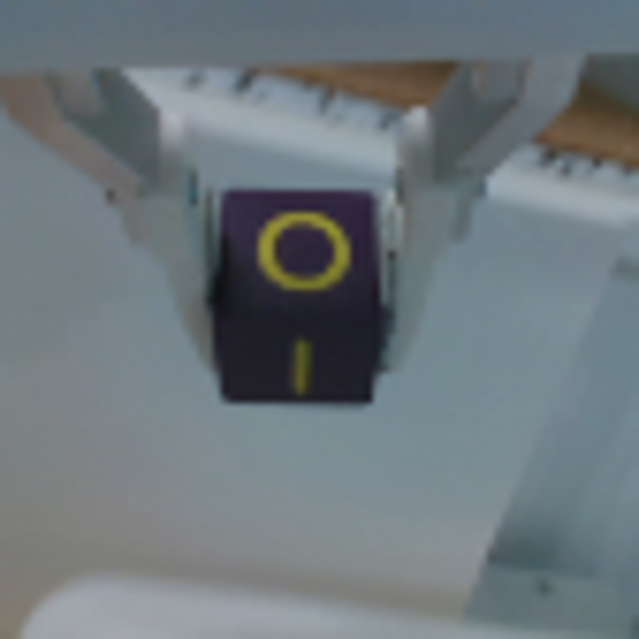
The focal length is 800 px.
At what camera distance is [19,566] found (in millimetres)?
319

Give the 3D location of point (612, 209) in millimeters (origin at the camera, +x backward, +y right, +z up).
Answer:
(-279, 99, 39)

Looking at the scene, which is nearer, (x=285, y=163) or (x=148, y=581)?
(x=285, y=163)

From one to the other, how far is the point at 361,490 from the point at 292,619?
2.51 inches

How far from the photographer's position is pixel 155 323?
0.276 meters

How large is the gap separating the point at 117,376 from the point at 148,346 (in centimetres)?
1.7

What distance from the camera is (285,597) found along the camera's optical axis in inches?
13.05

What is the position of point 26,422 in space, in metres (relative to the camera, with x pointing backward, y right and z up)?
(-0.291, -0.108, -0.037)

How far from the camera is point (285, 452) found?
303 mm

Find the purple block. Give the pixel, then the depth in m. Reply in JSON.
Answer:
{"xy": [308, 315], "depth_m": 0.161}

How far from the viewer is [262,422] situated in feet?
0.973

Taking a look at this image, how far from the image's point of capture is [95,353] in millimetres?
280

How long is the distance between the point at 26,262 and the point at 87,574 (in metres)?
0.132

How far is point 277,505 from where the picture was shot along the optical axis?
313mm

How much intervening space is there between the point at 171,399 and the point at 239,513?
5.8 centimetres

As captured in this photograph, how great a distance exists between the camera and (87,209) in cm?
25.6
